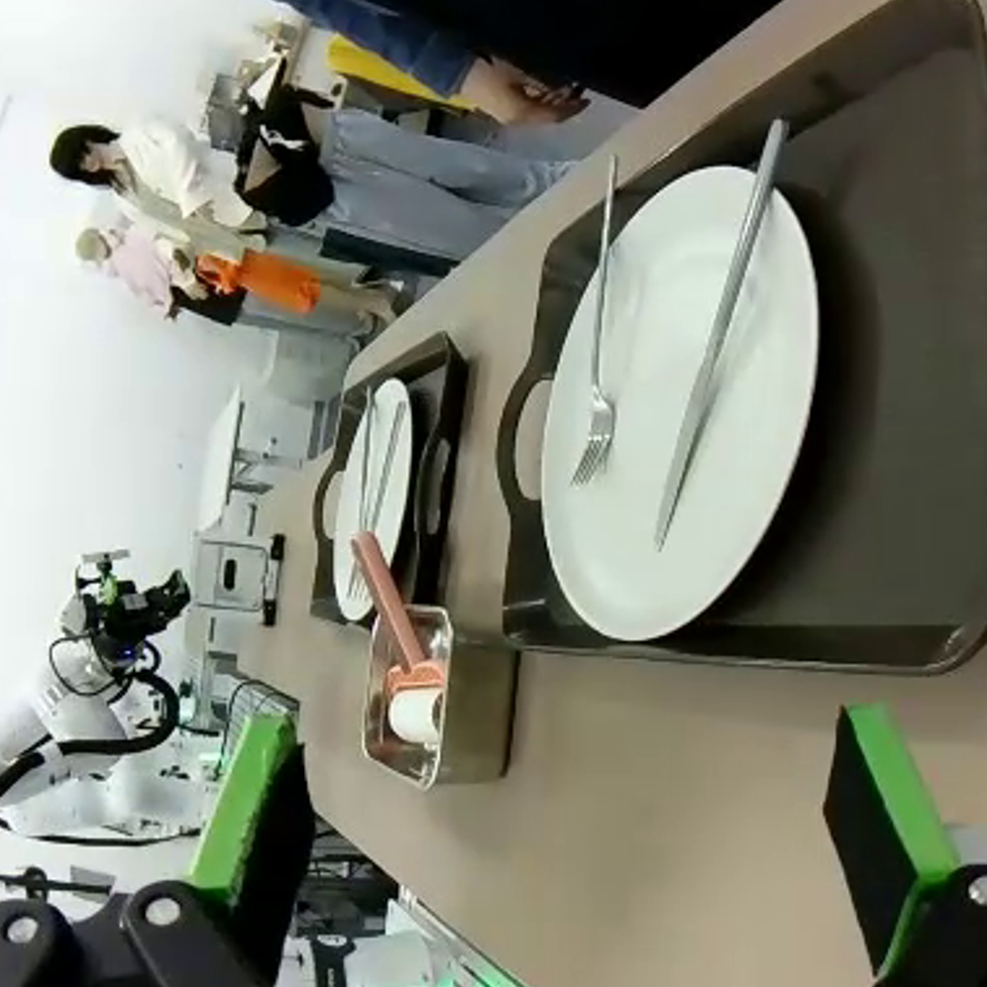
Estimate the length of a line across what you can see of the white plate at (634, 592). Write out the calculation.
Actual size ≈ 25.9 cm
Edge pixels: (616, 635), (743, 170)
Size in the image = √((743 − 616)² + (635 − 170)²) = 482 px
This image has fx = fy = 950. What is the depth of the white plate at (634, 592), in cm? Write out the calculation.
Distance from the camera = focal length × actual size / size in the image = 950 × 25.9 / 482 = 51.0 cm
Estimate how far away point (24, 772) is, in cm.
103.2
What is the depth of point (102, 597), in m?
1.124
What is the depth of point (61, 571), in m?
4.212
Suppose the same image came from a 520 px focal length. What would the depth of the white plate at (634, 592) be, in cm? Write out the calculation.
Distance from the camera = focal length × actual size / size in the image = 520 × 25.9 / 482 = 27.9 cm
